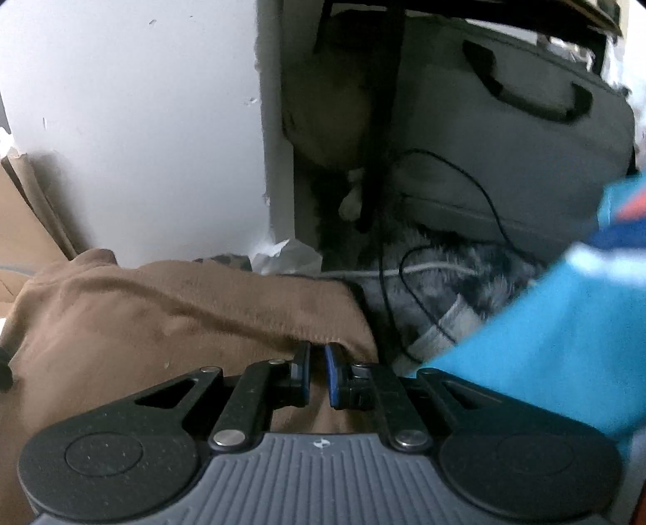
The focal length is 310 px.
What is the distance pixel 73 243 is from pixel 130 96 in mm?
168

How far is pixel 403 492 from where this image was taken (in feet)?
0.13

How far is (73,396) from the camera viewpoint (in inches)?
4.29

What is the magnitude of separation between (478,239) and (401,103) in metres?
0.21

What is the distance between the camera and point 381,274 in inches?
13.62

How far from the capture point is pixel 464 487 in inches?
1.50

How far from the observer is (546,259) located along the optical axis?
0.33m

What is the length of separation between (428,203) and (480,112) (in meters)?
0.14

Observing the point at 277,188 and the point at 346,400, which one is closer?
the point at 346,400

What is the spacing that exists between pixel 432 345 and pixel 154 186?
11.12 inches

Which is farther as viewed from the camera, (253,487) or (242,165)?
(242,165)

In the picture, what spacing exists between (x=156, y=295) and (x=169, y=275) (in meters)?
0.02

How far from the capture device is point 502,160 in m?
0.32

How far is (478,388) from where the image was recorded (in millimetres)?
74

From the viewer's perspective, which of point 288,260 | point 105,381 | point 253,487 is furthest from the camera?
point 288,260

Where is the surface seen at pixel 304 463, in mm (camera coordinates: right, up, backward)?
(-3, -37, -48)

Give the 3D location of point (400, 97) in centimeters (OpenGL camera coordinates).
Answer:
(9.4, 20.3, -33.3)

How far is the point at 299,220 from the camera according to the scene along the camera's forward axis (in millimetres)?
420

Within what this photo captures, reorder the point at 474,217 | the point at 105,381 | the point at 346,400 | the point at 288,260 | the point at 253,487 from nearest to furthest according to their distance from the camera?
1. the point at 253,487
2. the point at 346,400
3. the point at 105,381
4. the point at 288,260
5. the point at 474,217

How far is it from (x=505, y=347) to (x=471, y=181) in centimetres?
32.8

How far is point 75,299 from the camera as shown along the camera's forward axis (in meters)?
0.15

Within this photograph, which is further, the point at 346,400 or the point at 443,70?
the point at 443,70

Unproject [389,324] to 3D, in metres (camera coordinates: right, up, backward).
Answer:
(0.066, -0.062, -0.298)
